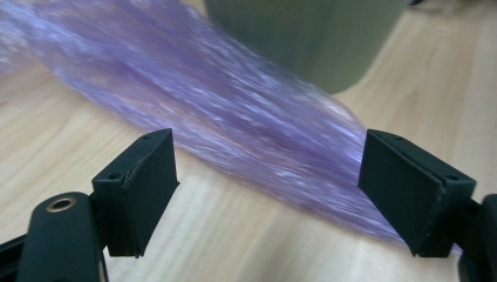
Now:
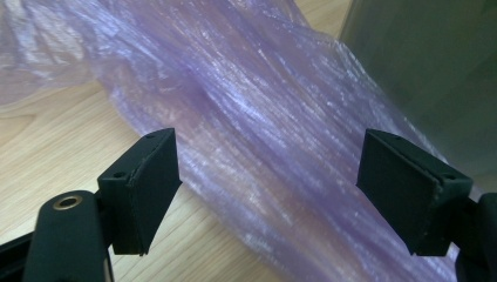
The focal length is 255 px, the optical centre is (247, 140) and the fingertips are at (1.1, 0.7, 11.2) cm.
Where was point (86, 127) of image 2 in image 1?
[43, 102]
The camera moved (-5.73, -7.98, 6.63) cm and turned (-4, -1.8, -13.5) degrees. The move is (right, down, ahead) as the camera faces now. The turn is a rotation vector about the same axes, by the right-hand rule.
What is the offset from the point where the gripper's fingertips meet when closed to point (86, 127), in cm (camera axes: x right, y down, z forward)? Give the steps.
Same point in image 1: (43, 102)
Lens distortion: small
Corrected for the turn = (43, 102) rotated by (4, 1.8, 13.5) degrees = (68, 39)
Disparity in y = 39 - 127 = -88 px
Pixels from centre = 39 - 140 = -101 px
Depth = (focal length · move down - pixels from centre · move ahead) / disparity = (255 · (-7.98) - (-101) · 6.63) / (-88) = (-2034.9 - (-669.63)) / (-88) = -1365.27 / (-88) = 15.5 cm
Right of the camera = (x - centre x) · depth / focal length = (86 - 247) · 15.5 / 255 = -9.8 cm
Down from the camera = (y - centre y) · depth / focal length = (127 - 140) · 15.5 / 255 = -0.8 cm
Offset = (right, down, depth) - fingertips = (-9.8, -0.8, 15.5) - (1.1, 0.7, 11.2) = (-10.9, -1.5, 4.3) cm
Between the fingers? no
